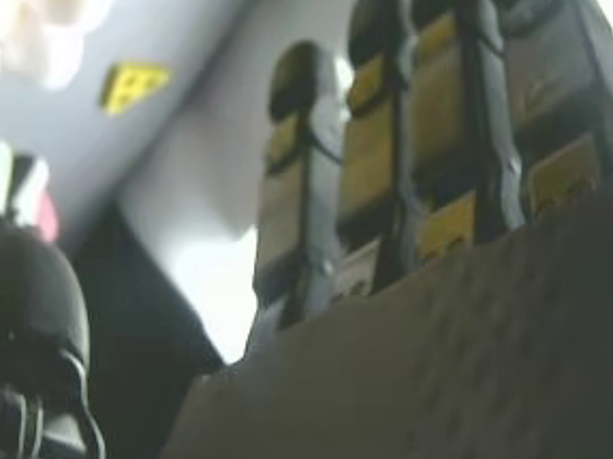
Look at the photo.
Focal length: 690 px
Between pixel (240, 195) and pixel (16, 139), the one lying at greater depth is pixel (240, 195).
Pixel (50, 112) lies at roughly 16.7 inches from the camera.
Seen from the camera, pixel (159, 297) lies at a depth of 25.7 inches.
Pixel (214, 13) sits 17.3 inches from the camera.
